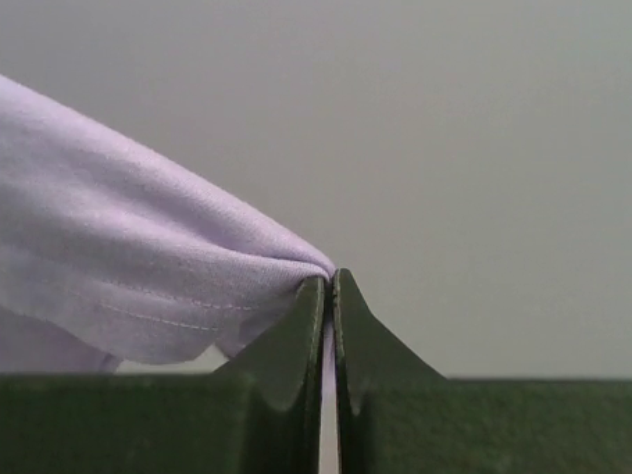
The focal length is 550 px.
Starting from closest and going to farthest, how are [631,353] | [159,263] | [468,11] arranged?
[159,263] < [468,11] < [631,353]

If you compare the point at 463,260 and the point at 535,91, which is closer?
the point at 535,91

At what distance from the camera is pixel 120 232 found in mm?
143

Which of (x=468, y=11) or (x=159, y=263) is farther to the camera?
(x=468, y=11)

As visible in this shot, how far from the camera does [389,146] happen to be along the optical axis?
44.7 centimetres

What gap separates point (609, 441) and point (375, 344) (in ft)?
0.207

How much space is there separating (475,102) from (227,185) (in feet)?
0.767

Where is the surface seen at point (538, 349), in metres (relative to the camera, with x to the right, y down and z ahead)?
(0.191, 0.096, 0.465)

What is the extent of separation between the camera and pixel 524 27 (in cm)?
38.2

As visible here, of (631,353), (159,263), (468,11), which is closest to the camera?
(159,263)

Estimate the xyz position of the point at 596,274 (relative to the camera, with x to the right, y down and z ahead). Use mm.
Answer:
(224, 30, 427)

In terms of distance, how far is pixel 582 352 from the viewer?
0.452m

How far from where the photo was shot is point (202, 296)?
0.465 ft

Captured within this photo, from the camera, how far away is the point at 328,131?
46.1 centimetres

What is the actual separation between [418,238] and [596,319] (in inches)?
6.23

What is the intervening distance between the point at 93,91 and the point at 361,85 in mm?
264

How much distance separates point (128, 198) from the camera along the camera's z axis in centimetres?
14.8

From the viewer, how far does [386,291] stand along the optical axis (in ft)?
1.613

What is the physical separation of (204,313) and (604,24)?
1.185 ft

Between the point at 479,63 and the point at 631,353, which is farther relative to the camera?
the point at 631,353

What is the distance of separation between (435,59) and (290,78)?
0.398 ft

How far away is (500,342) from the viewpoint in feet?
1.554

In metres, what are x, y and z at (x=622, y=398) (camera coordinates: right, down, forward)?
(0.019, 0.010, 0.033)
